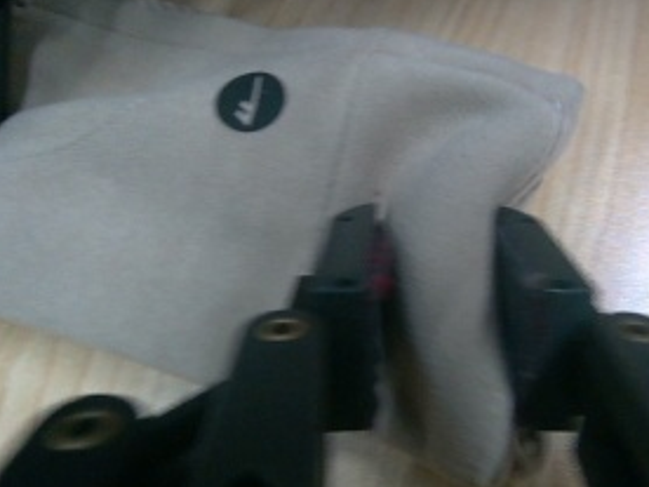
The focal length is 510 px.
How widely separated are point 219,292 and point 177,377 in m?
0.018

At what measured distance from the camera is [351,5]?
149 millimetres

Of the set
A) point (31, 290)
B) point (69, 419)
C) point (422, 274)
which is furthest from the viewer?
point (31, 290)

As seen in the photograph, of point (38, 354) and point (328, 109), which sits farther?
point (38, 354)

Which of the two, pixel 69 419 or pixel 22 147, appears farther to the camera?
pixel 22 147

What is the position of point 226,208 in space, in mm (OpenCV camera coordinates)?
(-20, -7, 109)

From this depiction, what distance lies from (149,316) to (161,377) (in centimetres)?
1.2

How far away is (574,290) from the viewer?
0.218 feet

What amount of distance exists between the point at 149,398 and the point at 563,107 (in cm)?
10.8

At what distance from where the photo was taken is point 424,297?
0.089 m

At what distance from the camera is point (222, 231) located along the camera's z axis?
0.109 metres

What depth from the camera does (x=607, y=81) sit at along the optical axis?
0.120m

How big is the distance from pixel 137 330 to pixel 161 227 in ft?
0.071

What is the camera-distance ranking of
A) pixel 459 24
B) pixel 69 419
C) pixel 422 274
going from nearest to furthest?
pixel 69 419 → pixel 422 274 → pixel 459 24

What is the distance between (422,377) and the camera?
0.086 m

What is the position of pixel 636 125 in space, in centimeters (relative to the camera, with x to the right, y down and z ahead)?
(7.5, -2.8, 11.4)

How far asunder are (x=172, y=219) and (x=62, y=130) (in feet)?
0.115

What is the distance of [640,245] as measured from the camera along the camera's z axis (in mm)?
104

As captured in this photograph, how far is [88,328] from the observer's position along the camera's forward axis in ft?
0.364

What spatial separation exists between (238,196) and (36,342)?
67 millimetres

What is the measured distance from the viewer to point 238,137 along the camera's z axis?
0.111 m

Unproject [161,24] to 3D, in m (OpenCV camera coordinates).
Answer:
(-0.044, -0.060, 0.144)

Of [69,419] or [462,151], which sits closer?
[69,419]
